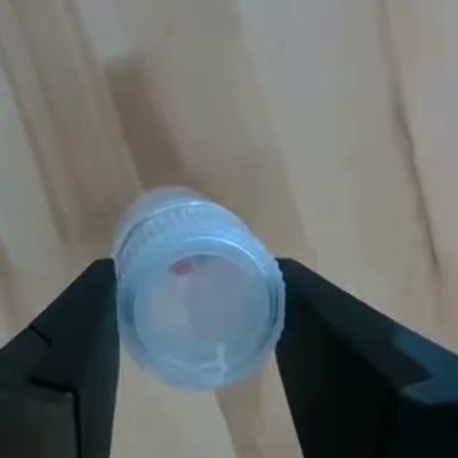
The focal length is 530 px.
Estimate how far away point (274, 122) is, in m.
0.160
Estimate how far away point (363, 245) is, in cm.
16.7
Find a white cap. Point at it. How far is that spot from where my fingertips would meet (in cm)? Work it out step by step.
Where the fingertips would meet: at (209, 292), depth ≈ 10.9 cm
White cap: at (199, 293), depth ≈ 9.3 cm
Forward = object depth − fingertip depth = 9.3 − 10.9 = -1.6 cm
Right of the fingertips ≈ -0.3 cm
Down from the fingertips ≈ -0.2 cm
Total distance = √(forward² + right² + down²) = √((-1.6)² + (-0.3)² + (-0.2)²) = 1.6 cm
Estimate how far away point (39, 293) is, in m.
0.160
